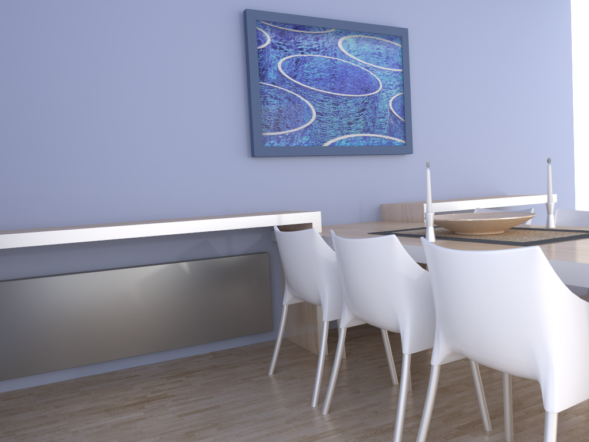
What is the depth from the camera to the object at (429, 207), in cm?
214.6
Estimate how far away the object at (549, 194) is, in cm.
248.5
